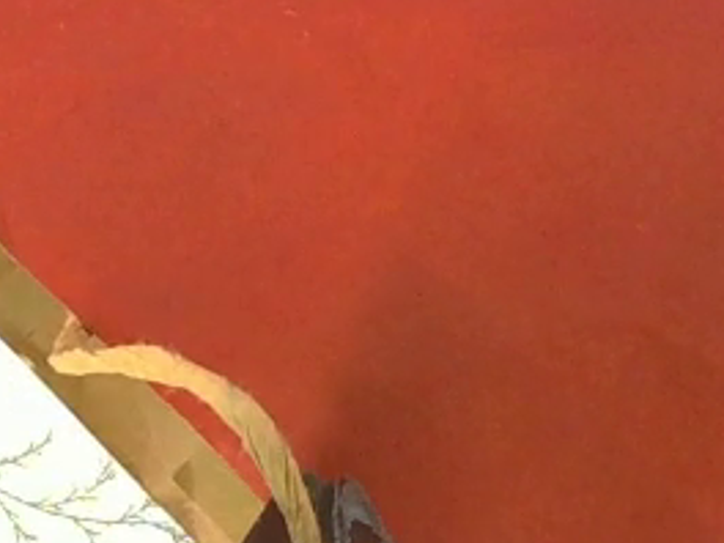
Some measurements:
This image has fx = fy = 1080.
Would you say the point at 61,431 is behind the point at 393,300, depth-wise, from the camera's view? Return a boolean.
True

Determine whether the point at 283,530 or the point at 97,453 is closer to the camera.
the point at 283,530

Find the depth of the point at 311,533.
Close to 117 mm.

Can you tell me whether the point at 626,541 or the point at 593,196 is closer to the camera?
It looks like the point at 626,541 is nearer.

